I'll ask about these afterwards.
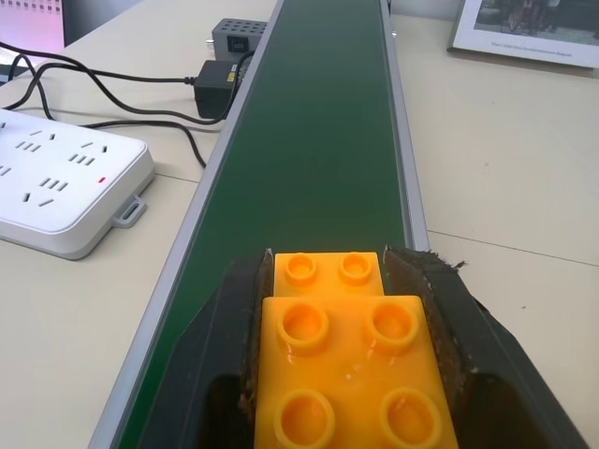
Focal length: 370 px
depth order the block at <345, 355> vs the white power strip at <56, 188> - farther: The white power strip.
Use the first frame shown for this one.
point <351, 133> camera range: 195 mm.
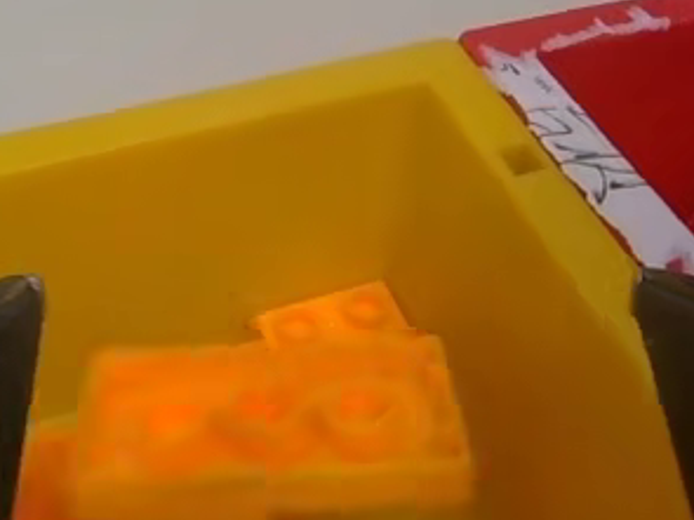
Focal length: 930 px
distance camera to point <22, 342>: 93 mm.
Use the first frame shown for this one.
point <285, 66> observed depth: 245 mm.
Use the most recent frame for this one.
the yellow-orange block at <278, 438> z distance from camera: 147 mm.
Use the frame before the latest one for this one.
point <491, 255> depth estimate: 230 mm.
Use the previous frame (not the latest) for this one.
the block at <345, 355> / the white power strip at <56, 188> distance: 231 mm.
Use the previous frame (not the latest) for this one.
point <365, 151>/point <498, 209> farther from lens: Point <498, 209>.
